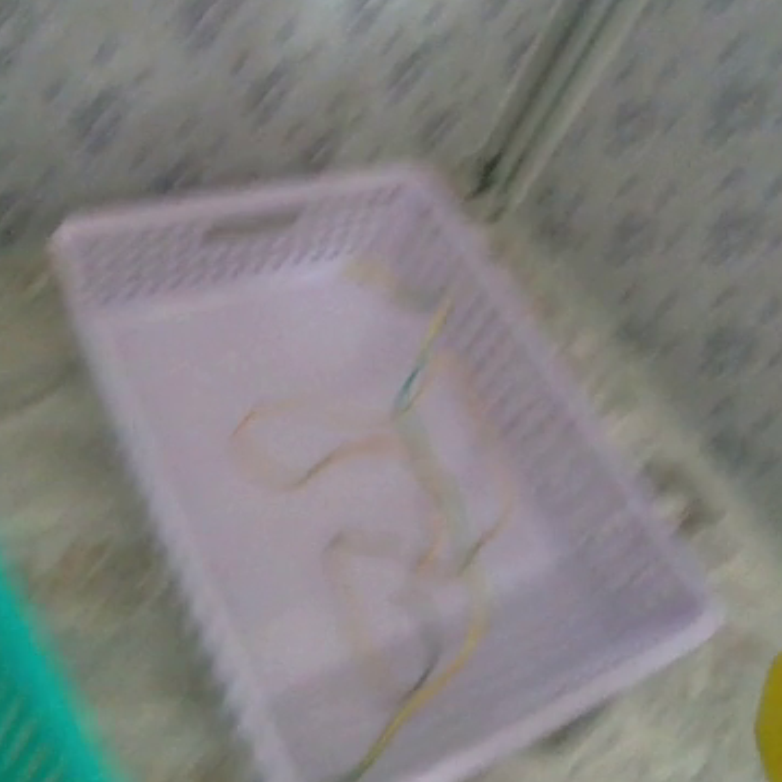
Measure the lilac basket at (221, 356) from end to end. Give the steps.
Actual span ≈ 34.2 cm
Opposite edges: (272, 185), (511, 751)
Apparent span = √((511 - 272)² + (751 - 185)²) = 614 px
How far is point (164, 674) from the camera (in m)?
0.433
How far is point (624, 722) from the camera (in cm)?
48.5
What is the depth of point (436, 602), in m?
0.493
